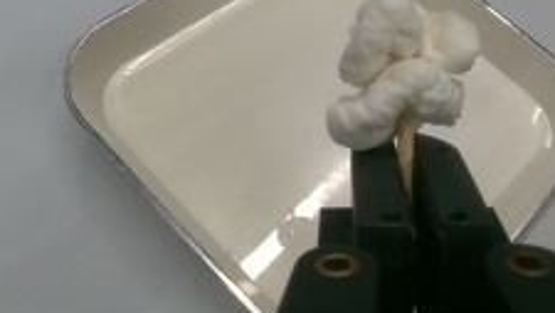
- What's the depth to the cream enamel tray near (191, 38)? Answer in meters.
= 0.211
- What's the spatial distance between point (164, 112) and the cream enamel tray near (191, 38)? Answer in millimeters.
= 34
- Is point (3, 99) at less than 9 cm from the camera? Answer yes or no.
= No.
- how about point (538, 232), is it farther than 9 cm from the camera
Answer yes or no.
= Yes.
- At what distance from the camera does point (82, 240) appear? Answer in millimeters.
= 174
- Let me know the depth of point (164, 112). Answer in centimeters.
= 19.5
